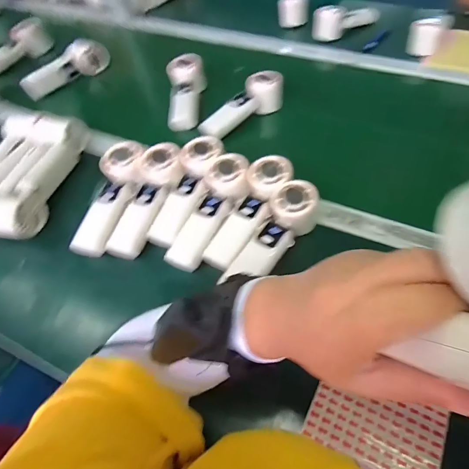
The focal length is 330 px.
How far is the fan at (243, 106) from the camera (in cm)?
58.2
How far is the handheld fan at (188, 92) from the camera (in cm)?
62.6
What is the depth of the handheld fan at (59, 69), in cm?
70.6
